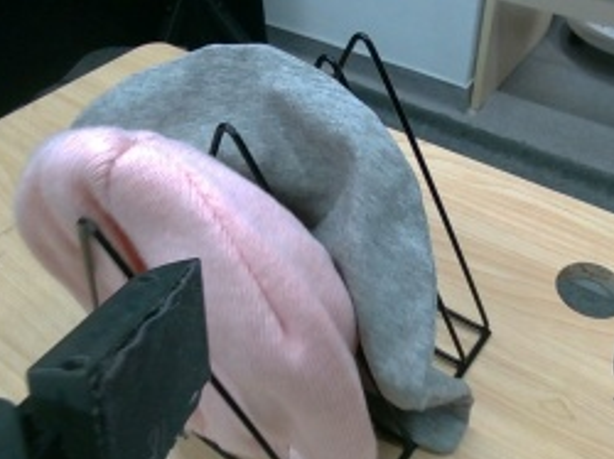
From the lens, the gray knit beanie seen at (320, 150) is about 0.209 m away.
